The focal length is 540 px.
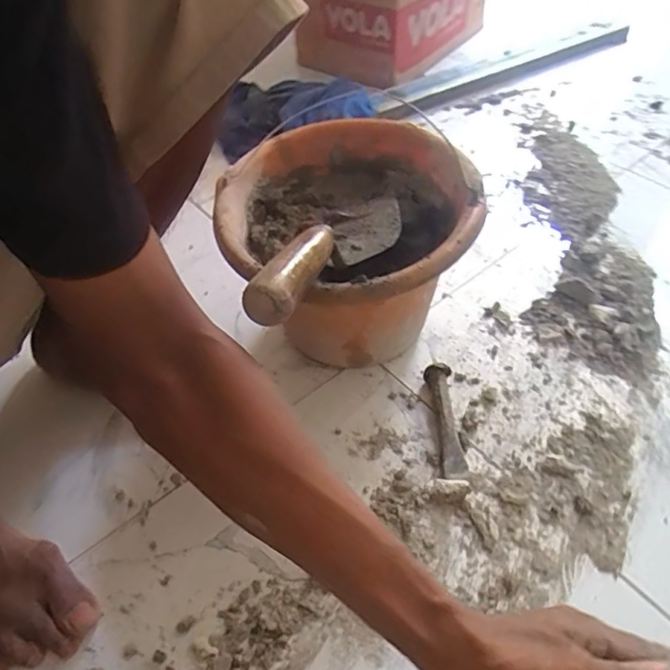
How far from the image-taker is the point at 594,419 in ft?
1.658

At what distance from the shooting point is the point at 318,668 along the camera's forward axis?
391 millimetres

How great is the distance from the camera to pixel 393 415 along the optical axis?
52.4cm

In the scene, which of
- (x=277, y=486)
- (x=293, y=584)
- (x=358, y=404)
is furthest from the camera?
(x=358, y=404)

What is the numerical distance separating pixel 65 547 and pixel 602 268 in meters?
0.626

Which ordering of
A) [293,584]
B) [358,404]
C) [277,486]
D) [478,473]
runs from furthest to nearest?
[358,404], [478,473], [293,584], [277,486]

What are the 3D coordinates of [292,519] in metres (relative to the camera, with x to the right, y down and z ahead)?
(-0.025, 0.108, 0.313)

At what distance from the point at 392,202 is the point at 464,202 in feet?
0.317

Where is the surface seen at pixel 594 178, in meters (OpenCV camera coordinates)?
(0.359, -0.217, 0.738)

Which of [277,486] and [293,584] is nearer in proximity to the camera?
[277,486]

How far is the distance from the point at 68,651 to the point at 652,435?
51.9 cm

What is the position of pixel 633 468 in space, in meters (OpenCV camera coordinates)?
(0.265, 0.119, 0.474)

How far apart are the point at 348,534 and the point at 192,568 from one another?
7.61 inches

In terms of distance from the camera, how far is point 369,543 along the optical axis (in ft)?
1.030

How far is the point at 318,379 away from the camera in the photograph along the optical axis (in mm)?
557

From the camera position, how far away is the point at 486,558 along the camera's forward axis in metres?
0.433

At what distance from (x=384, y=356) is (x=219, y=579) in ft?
0.842

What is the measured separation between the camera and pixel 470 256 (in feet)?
2.166

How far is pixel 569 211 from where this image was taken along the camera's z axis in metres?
0.700

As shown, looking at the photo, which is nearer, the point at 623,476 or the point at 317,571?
the point at 317,571

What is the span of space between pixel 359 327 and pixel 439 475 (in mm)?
151

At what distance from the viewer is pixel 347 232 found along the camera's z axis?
1.704ft

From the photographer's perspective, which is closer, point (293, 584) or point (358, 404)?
point (293, 584)
